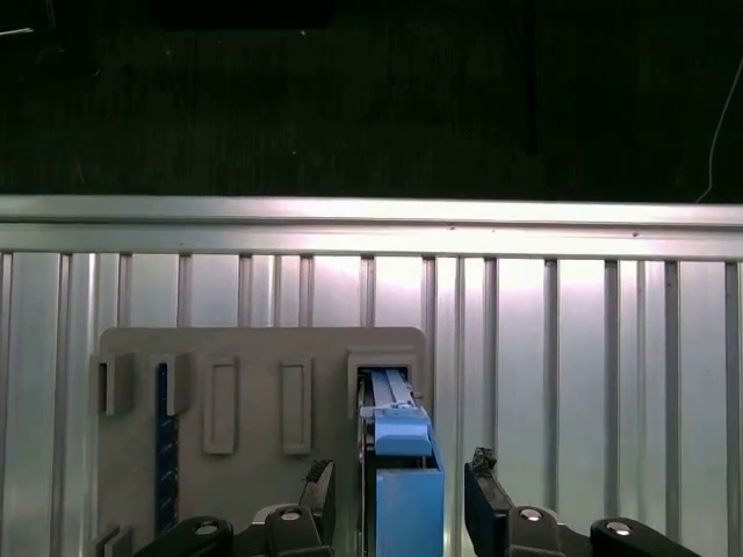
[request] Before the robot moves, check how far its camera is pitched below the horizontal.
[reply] 88 deg.
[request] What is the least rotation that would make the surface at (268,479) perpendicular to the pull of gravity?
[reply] 2 deg.
